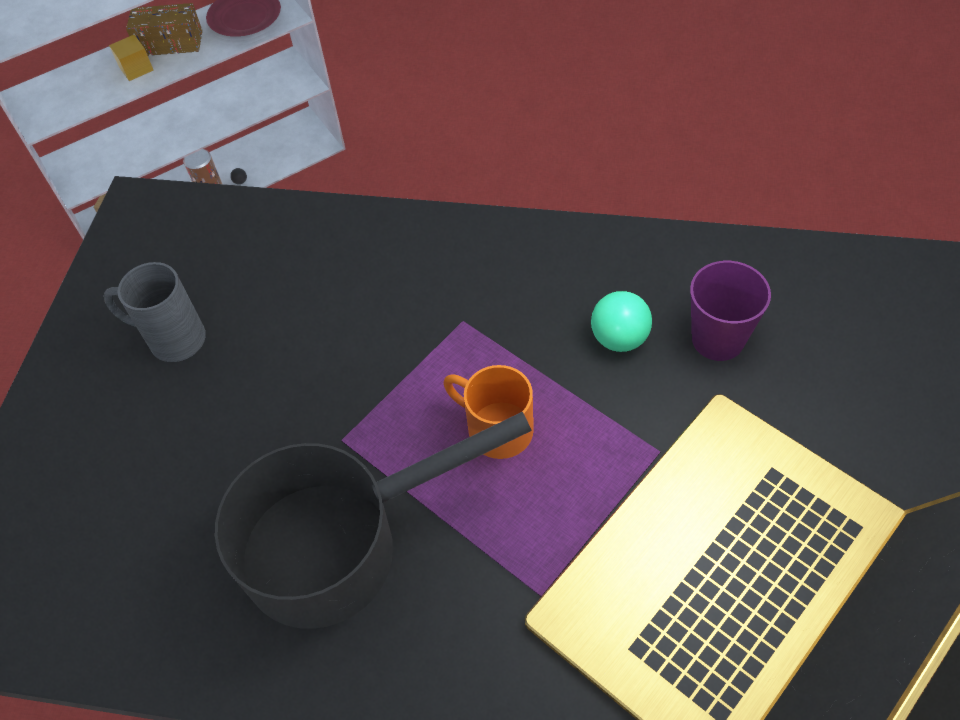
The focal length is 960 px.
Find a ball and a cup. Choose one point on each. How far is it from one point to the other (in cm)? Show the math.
Ball: at (621, 321), depth ≈ 111.3 cm
Cup: at (727, 302), depth ≈ 115.8 cm
Difference in the image plane ≈ 13.7 cm
Depth difference = 115.8 - 111.3 = 4.5 cm
Straight-line distance = √(difference in the image plane² + depth difference²) = √(13.7² + 4.5²) = 14.4 cm
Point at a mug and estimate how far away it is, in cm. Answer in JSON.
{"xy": [495, 403], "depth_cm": 113.0}
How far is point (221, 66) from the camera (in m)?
2.636
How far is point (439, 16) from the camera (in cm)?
270.0
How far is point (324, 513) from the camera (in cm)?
106.8
